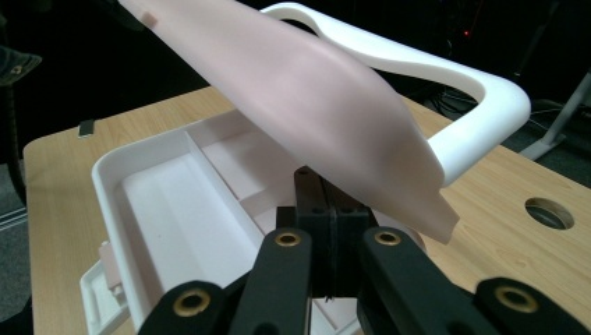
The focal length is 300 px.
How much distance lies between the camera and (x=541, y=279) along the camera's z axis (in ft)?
0.983

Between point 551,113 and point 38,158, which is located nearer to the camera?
point 38,158

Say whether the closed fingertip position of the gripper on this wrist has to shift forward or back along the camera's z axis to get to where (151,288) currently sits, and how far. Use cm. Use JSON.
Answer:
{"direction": "forward", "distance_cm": 7.4}

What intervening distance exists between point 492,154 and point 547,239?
150mm

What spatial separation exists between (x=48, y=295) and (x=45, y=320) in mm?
26

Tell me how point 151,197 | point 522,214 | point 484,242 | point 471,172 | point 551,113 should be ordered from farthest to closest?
1. point 551,113
2. point 471,172
3. point 522,214
4. point 484,242
5. point 151,197

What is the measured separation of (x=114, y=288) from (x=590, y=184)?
70.94 inches

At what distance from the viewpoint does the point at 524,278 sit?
0.301 m

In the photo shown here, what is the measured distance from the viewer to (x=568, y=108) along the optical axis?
133.9 cm

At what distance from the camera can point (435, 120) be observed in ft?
1.680

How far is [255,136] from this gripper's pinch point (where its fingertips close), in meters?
0.200

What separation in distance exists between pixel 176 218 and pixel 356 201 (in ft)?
0.592

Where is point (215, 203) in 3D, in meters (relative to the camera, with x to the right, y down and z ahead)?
(-0.063, 0.028, 0.238)

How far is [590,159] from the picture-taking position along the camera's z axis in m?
1.432

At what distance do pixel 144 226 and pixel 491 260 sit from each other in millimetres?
336

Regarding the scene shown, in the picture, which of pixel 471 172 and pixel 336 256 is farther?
pixel 471 172

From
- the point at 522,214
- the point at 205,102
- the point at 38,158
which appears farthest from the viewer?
the point at 205,102

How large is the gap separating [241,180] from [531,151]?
65.26 inches

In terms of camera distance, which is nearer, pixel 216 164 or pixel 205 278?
pixel 205 278

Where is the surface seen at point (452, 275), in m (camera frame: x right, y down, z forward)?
(0.159, 0.110, 0.304)

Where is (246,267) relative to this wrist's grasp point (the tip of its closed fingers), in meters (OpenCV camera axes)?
(-0.041, 0.059, 0.085)

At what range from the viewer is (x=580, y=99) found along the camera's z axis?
1300 millimetres

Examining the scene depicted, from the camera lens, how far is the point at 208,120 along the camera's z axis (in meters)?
0.280

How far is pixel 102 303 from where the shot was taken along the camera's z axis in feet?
0.601

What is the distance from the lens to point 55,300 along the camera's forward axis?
0.940 feet

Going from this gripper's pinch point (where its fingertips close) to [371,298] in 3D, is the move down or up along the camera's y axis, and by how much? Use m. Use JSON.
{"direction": "down", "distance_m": 0.024}

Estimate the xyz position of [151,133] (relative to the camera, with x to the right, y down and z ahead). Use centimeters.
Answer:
(-23.3, -5.5, 49.1)
